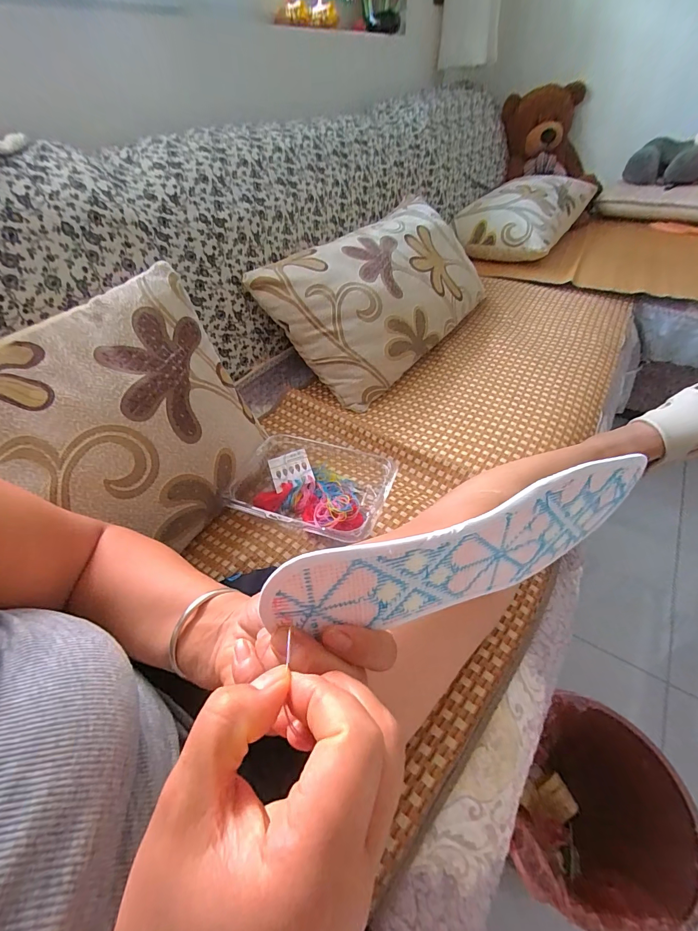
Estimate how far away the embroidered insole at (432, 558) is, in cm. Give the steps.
Endpoints: (258, 611), (634, 487)
True size: about 22.0 cm
Size in pixels = sqrt((634 - 258)^2 + (611 - 487)^2) = 396 px
Focal length: about 370 px
Depth = focal length * true size / size in pixels = 370 * 22.0 / 396 = 20.6 cm
